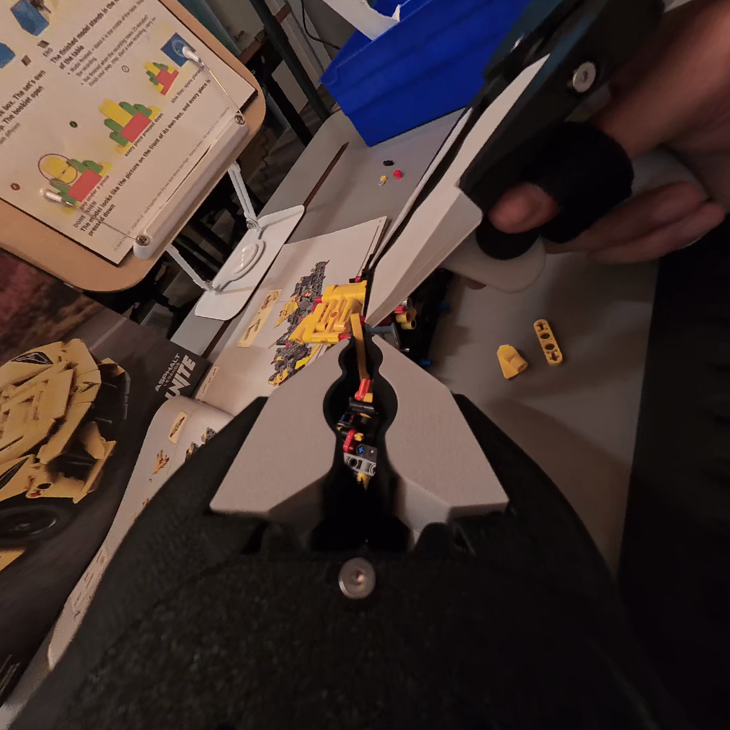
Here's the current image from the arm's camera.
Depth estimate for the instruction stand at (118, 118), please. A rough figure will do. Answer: 332mm
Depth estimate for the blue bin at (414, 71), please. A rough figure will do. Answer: 348mm
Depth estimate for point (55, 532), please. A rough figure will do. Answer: 309mm
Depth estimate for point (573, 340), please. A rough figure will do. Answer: 173mm
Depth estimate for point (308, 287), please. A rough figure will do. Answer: 361mm
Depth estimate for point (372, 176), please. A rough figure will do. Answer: 414mm
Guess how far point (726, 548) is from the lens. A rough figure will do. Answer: 97mm
